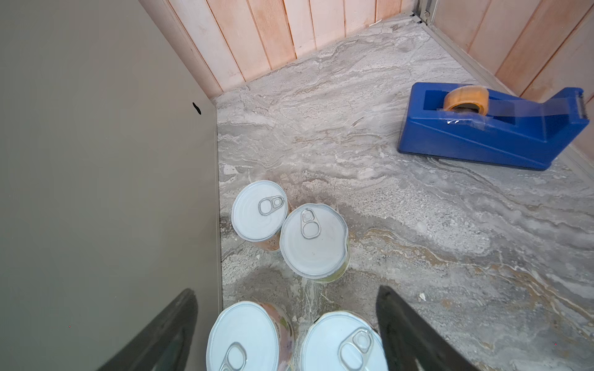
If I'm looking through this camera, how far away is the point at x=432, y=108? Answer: The point at x=432, y=108 has a depth from the camera of 25.8 centimetres.
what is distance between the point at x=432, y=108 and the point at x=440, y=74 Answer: The direct distance between the point at x=432, y=108 and the point at x=440, y=74 works out to 13.1 centimetres.
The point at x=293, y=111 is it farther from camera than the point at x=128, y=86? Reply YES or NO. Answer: YES.
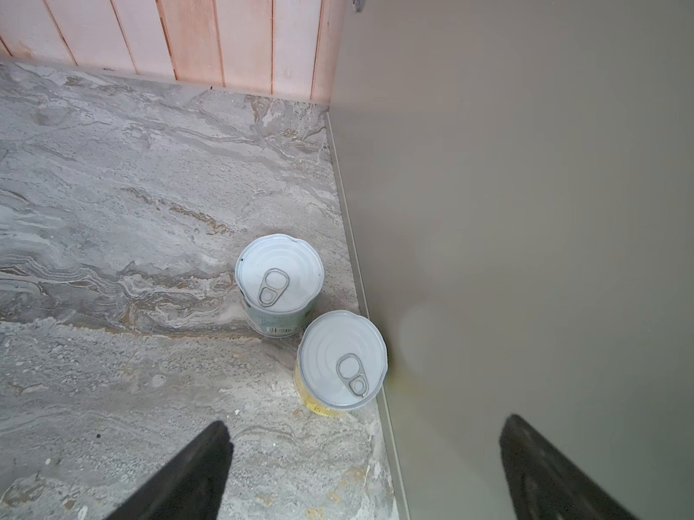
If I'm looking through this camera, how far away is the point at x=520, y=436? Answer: The point at x=520, y=436 has a depth from the camera of 7.9 centimetres.
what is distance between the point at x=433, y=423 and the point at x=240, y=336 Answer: The direct distance between the point at x=433, y=423 and the point at x=240, y=336 works out to 19.0 centimetres.
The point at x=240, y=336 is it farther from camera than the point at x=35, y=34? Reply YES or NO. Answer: NO.
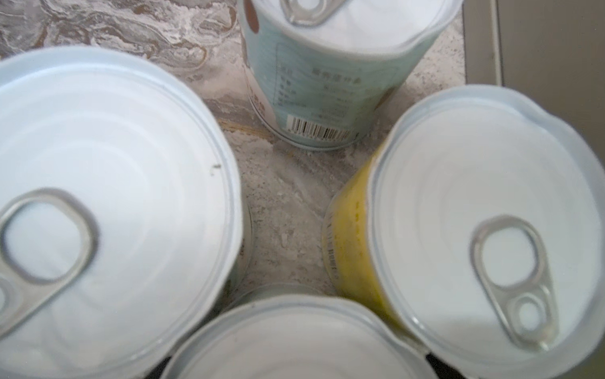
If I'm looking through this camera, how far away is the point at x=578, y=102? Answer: The point at x=578, y=102 has a depth from the camera of 10.2 centimetres.
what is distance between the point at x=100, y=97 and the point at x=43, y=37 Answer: The direct distance between the point at x=100, y=97 and the point at x=43, y=37 works out to 11.1 centimetres.
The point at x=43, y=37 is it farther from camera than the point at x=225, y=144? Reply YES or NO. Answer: YES.
